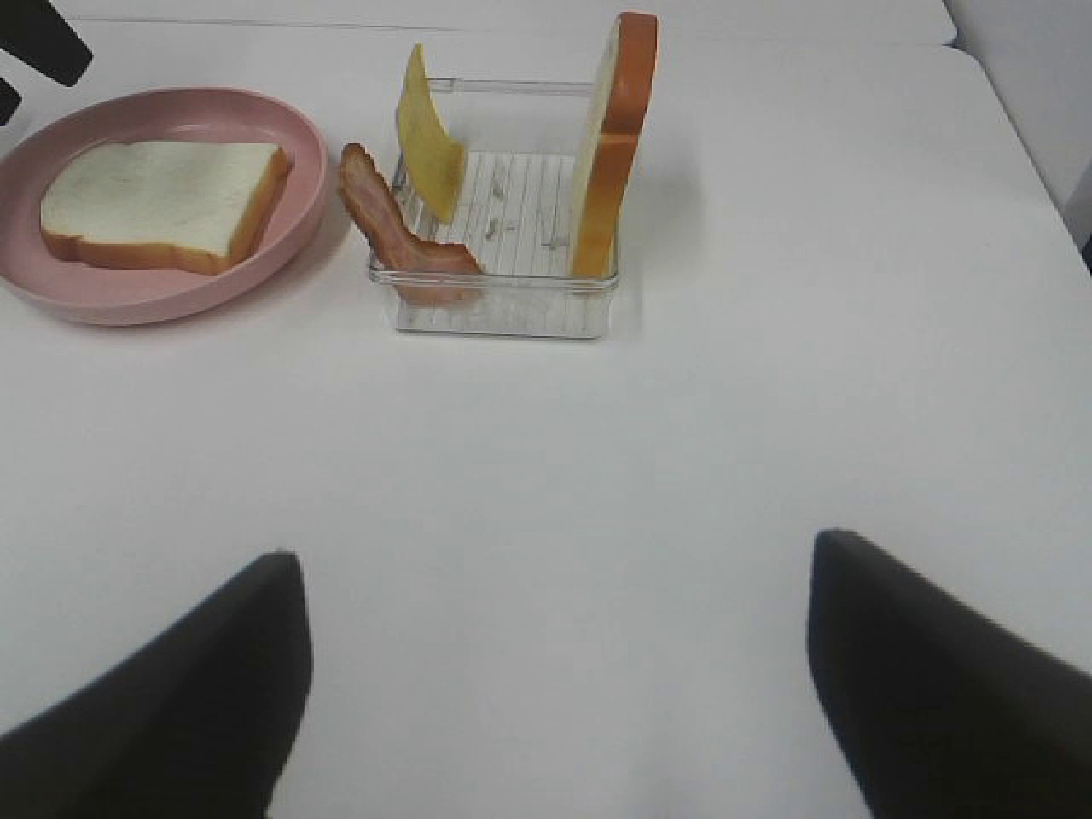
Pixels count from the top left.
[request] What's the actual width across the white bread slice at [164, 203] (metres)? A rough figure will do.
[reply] Roughly 0.14 m.
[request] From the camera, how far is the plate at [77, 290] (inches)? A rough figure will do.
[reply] Roughly 19 in.
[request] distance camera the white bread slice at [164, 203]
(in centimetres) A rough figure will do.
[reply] Roughly 51 cm.
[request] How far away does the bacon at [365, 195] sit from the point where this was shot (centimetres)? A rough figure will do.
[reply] Roughly 44 cm.
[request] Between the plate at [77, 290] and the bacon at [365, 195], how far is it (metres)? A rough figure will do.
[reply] Roughly 0.19 m.
